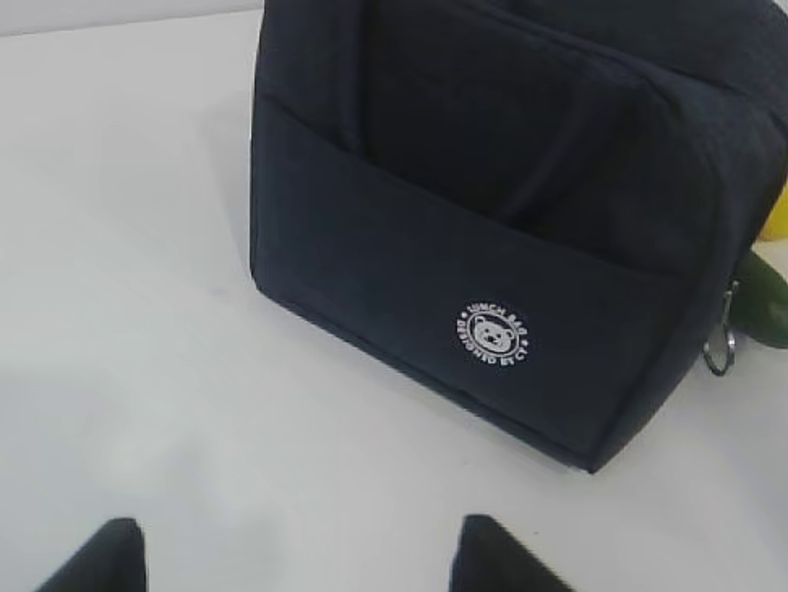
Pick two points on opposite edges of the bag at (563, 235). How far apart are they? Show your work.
Physical span ≈ 23.5 cm
Edge pixels: (252, 235), (758, 235)
Apparent span = 758 - 252 = 506 px
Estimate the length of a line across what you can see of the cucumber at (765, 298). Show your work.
Physical span ≈ 4.4 cm
Edge pixels: (765, 263), (765, 344)
Apparent span = 344 - 263 = 81 px
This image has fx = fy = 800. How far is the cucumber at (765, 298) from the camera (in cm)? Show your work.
Distance from the camera = focal length * physical span / apparent span = 800 * 4.4 / 81 = 43.5 cm
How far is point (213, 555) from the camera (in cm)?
39.0
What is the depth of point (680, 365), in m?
0.318
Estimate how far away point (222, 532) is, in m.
0.397
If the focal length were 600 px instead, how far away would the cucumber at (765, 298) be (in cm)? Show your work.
Distance from the camera = focal length * physical span / apparent span = 600 * 4.4 / 81 = 32.6 cm
